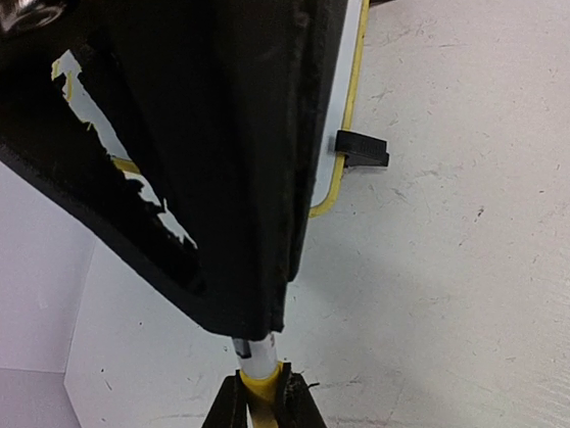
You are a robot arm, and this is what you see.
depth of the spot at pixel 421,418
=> 6.5 inches
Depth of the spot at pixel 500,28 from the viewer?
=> 7.2 inches
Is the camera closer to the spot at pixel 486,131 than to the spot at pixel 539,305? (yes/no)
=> no
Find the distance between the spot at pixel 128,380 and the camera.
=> 14.6 inches
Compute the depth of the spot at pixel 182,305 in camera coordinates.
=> 2.5 inches
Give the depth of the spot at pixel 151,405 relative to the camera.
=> 12.9 inches
